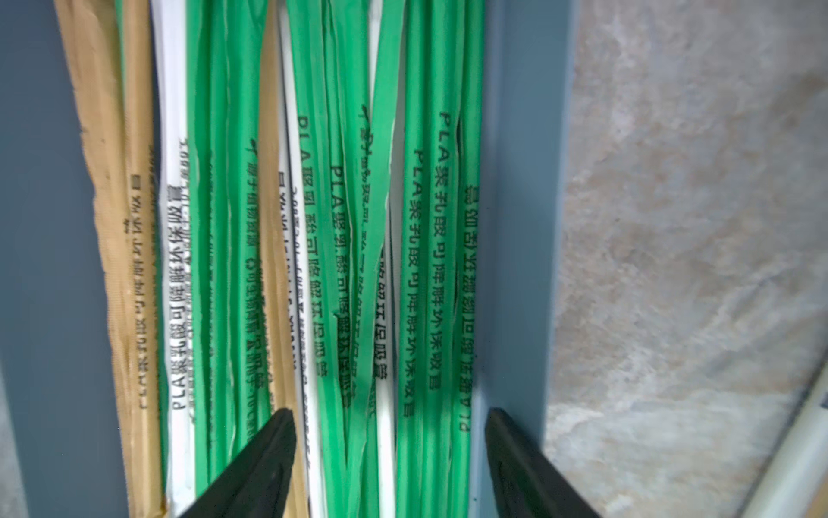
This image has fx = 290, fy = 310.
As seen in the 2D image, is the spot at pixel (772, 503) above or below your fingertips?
In the 2D image, the spot at pixel (772, 503) is below the fingertips.

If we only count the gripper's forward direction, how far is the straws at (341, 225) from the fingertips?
Around 0.038 m to go.

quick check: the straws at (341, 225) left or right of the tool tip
Going by the photo, left.

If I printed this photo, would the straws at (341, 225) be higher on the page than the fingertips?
Yes.

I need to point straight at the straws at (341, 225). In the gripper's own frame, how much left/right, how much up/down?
You'd move 0.023 m left and 0.051 m up.

